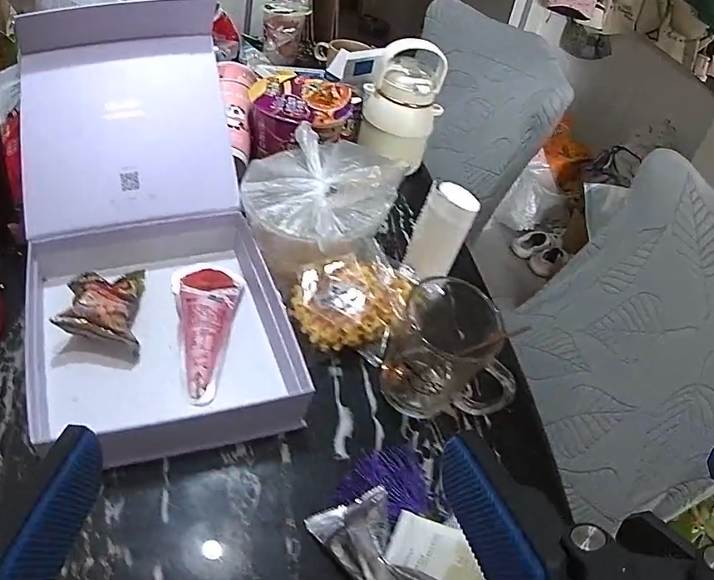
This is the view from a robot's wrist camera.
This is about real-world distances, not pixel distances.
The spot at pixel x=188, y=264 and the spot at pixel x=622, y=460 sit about 58.9 centimeters from each other.
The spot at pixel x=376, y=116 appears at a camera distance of 65.5 centimeters.
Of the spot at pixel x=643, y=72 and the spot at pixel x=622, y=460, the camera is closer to the spot at pixel x=622, y=460.
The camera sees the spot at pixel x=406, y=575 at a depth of 30.8 centimeters.
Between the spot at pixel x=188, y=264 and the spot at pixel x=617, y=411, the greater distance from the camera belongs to the spot at pixel x=617, y=411.
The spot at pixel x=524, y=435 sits 47.7 centimeters from the camera.
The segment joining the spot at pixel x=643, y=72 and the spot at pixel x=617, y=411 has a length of 198.0 centimeters.
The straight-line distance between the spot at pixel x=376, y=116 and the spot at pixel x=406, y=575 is 54.5 centimeters.
